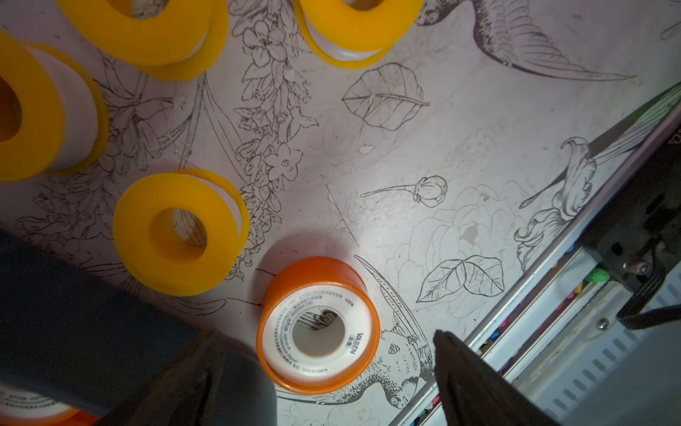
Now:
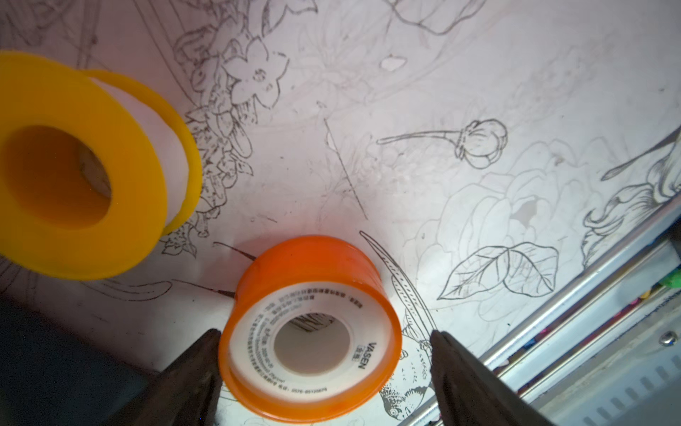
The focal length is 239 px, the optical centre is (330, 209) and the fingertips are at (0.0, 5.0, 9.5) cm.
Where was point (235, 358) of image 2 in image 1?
[264, 344]
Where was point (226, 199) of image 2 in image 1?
[264, 239]
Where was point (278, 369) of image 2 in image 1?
[293, 351]
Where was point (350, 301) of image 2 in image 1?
[345, 301]
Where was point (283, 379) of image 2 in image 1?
[296, 359]
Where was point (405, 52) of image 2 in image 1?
[373, 142]
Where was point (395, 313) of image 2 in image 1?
[374, 307]
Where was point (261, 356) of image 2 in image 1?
[283, 340]
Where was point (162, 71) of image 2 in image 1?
[228, 166]
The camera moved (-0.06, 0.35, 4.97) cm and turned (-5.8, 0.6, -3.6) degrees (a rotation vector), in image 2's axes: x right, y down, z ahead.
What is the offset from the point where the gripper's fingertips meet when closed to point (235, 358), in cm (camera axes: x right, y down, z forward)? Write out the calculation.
In image 1: (264, 344)
Lens distortion: small
Without the rotation = (264, 344) rotated by (5.8, -0.6, 3.6) degrees = (257, 310)
Parallax in y = 310 − 358 = -48 px
Pixels from centre = 310 − 209 = 101 px
Depth = (focal length × move down − pixels from centre × move ahead) / parallax = (239 × 0.35 − 101 × 4.97) / (-48) = (83.65 − 501.97) / (-48) = -418.32 / (-48) = 8.7 cm
Right of the camera ≈ -3.5 cm
Down from the camera ≈ 5.1 cm
From the fingertips = (right, down, depth) − fingertips = (-3.5, 5.1, 8.7) − (0.0, 5.0, 9.5) = (-3.5, 0.1, -0.8) cm
Is that point where the fingertips would close? maybe
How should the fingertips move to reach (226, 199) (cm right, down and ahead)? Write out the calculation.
In image 1: (264, 239)
Lens distortion: small
Without the rotation = (264, 239) rotated by (5.8, -0.6, 3.6) degrees = (261, 210)
Parallax in x = 261 − 226 = 35 px
Pixels from centre = 261 − 330 = -69 px
Depth = (focal length × move right − pixels from centre × move ahead) / parallax = (239 × (-0.06) − (-69) × 4.97) / 35 = (-14.34 − (-342.93)) / 35 = 328.59 / 35 = 9.4 cm
Right of the camera = (x − centre x) × depth / focal length = (226 − 330) × 9.4 / 239 = -4.1 cm
Down from the camera = (y − centre y) × depth / focal length = (199 − 209) × 9.4 / 239 = -0.4 cm
From the fingertips = (right, down, depth) − fingertips = (-4.1, -0.4, 9.4) − (0.0, 5.0, 9.5) = (-4.1, -5.4, -0.1) cm
Is that point where the fingertips would close? no
